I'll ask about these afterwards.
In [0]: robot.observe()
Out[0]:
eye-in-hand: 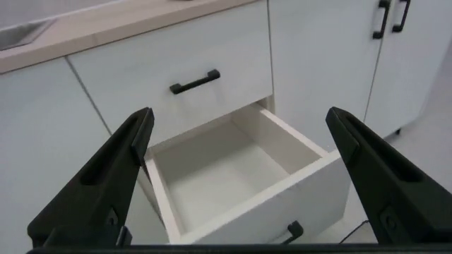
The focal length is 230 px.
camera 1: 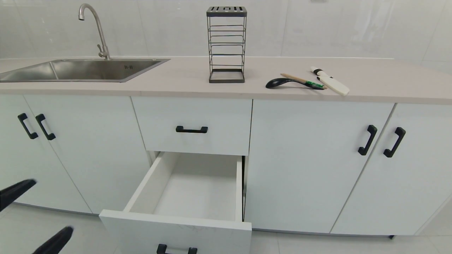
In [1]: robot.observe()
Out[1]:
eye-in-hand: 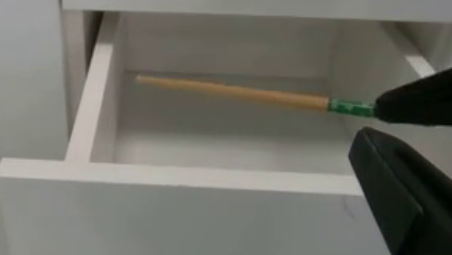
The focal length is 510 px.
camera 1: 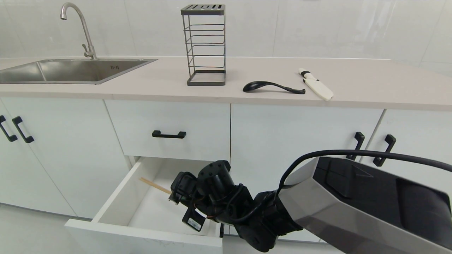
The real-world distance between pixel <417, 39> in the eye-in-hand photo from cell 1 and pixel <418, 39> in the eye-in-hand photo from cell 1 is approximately 0.3 centimetres.
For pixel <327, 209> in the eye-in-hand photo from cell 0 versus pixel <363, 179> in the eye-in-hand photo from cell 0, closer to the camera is pixel <363, 179> in the eye-in-hand photo from cell 0.
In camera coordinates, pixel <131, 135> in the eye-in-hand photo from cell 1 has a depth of 62.9 centimetres.
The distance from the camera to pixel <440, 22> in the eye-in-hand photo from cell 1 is 53.9 centimetres.
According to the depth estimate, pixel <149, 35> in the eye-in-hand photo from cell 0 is 40.1 centimetres from the camera.
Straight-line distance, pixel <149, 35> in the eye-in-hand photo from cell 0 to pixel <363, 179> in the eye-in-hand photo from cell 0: 40.4 centimetres.
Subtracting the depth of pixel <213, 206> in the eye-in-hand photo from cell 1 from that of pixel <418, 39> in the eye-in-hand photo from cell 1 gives 30.9 centimetres.
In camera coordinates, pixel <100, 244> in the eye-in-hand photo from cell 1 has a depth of 29.5 centimetres.
